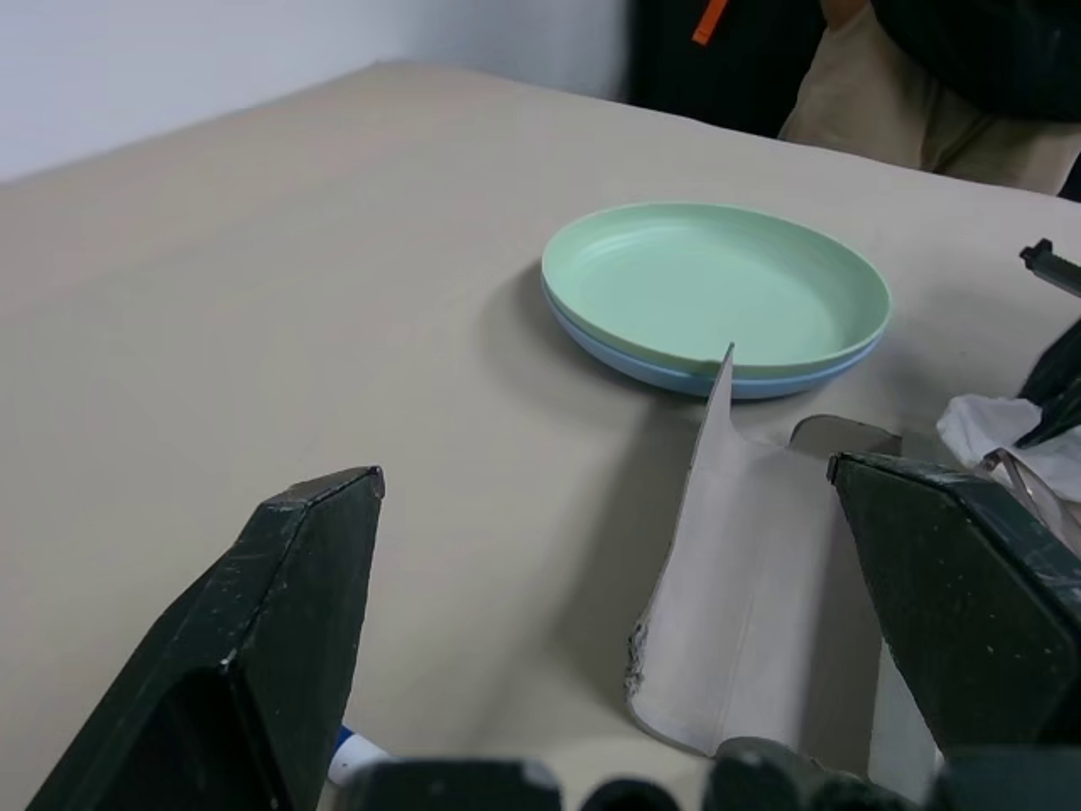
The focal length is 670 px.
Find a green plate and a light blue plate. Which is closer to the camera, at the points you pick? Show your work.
Green plate: at (669, 283), depth ≈ 39.6 cm
Light blue plate: at (669, 379), depth ≈ 31.3 cm
Depths: 31.3 < 39.6
Closer: light blue plate
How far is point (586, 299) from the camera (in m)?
0.38
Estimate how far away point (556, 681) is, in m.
0.21
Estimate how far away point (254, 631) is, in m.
0.06
